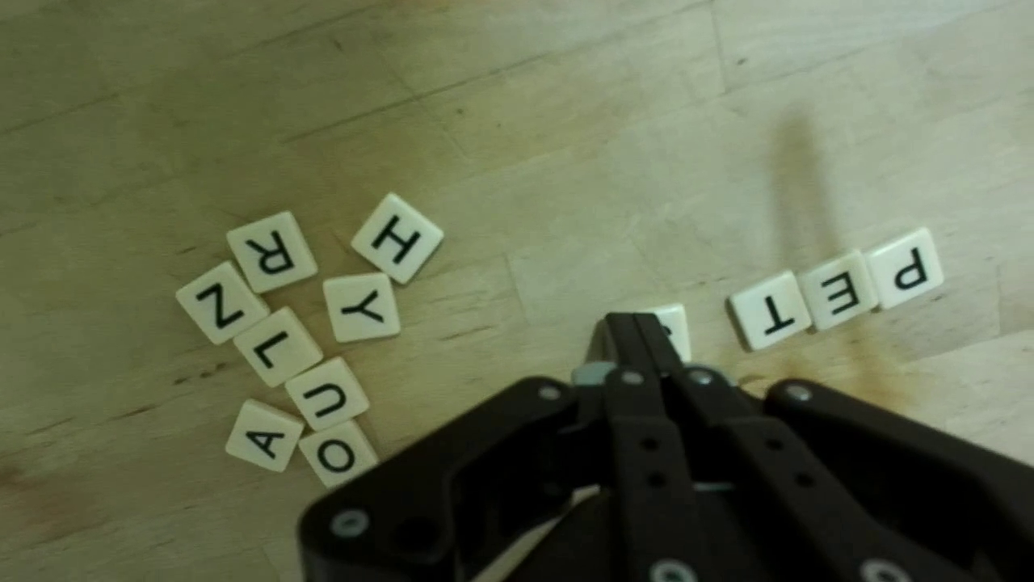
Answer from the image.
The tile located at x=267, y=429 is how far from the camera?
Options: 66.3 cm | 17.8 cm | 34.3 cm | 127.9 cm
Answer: 17.8 cm
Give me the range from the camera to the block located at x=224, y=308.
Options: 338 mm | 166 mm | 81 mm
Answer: 166 mm
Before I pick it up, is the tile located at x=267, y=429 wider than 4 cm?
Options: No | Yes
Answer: No
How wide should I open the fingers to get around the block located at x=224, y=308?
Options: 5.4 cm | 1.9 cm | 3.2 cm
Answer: 1.9 cm
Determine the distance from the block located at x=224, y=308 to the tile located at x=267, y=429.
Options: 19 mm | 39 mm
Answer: 39 mm
